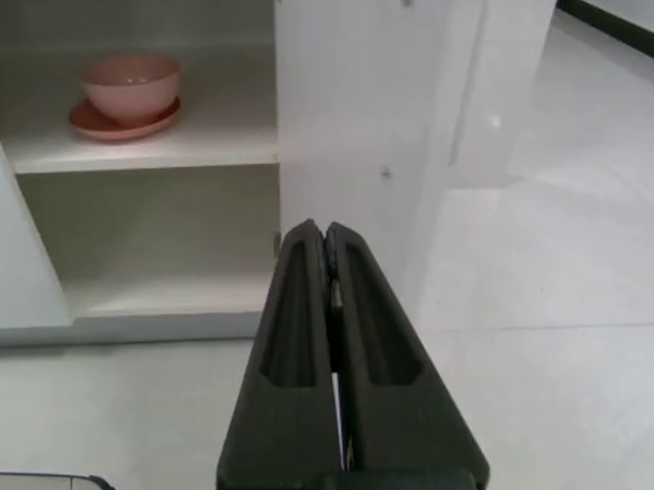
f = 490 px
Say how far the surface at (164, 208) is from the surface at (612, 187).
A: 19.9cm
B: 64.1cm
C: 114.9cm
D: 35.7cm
C
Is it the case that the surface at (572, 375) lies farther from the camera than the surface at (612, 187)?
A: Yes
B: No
B
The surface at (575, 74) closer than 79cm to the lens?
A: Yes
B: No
B
